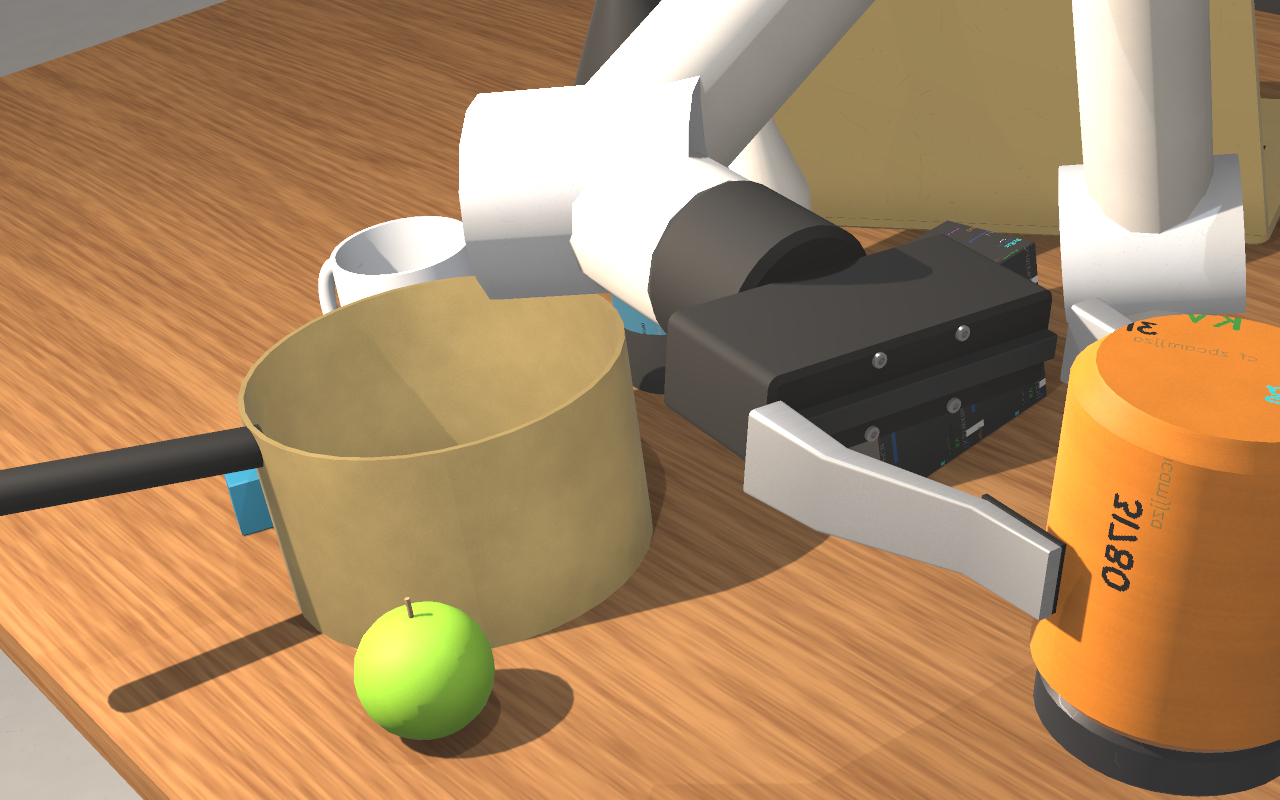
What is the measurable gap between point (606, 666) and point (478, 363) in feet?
0.776

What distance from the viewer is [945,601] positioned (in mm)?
1062

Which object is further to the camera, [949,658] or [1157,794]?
[949,658]

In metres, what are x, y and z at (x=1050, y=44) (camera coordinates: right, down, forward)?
(0.246, -0.213, 1.313)

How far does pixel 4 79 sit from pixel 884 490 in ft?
5.351

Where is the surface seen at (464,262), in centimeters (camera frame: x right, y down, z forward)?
(-10.0, -7.9, 125.3)

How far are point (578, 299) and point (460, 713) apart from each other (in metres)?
0.264

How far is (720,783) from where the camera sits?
3.164 ft

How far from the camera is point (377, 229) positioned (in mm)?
1299

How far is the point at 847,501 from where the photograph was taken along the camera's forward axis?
0.609m

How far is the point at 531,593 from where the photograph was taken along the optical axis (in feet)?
3.539

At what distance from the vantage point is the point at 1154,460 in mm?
543

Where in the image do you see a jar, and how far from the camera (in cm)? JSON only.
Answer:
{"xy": [1168, 558], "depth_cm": 55.2}

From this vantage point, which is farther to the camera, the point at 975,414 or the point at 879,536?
the point at 975,414

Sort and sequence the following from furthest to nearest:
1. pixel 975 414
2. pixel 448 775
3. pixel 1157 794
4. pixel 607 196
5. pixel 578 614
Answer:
pixel 975 414
pixel 578 614
pixel 448 775
pixel 1157 794
pixel 607 196

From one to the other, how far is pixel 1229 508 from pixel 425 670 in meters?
0.521

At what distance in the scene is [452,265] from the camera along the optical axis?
1.245 m

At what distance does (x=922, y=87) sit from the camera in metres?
1.369
